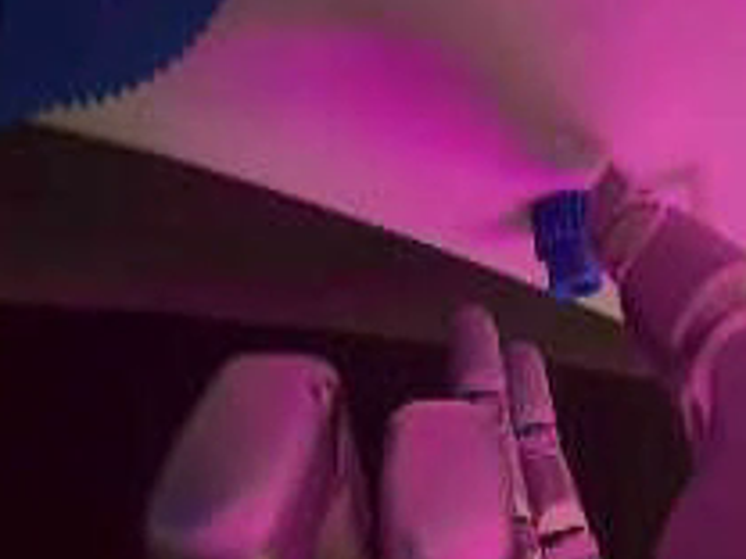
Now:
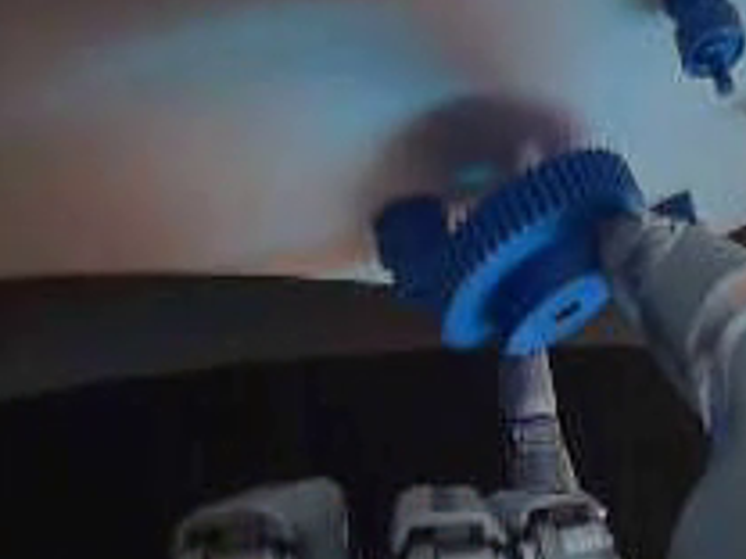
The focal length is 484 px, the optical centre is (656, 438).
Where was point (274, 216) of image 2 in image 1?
[436, 173]
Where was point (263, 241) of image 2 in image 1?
[410, 199]
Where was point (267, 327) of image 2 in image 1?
[363, 297]
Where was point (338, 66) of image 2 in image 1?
[589, 31]
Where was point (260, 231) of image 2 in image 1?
[413, 185]
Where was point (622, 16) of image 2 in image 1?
out of view
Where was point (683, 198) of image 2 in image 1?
out of view
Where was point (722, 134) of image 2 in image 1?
out of view
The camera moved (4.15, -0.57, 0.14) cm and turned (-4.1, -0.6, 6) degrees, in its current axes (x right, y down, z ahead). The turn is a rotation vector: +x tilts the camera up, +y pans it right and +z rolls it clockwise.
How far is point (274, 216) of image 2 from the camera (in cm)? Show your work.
Match in image 1: (436, 173)
Lens distortion: too large to triangulate
Depth by eye ≈ 9.5 cm
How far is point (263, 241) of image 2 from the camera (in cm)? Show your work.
Match in image 1: (410, 199)
Lens distortion: too large to triangulate
Depth by eye ≈ 10.1 cm
